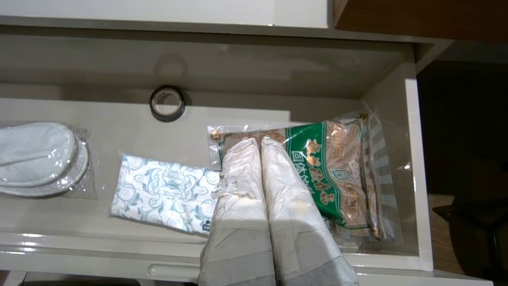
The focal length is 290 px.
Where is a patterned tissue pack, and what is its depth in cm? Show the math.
Pixel: (164, 194)
Edges: (158, 226), (172, 162)
Size in pixels = √((172 - 158)² + (226 - 162)²) = 66 px
Real size ≈ 10.3 cm
Distance from the camera = focal length × real size / size in pixels = 290 × 10.3 / 66 = 45.3 cm
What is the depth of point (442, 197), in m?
0.908
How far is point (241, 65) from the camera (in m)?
0.439
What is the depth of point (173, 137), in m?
0.528
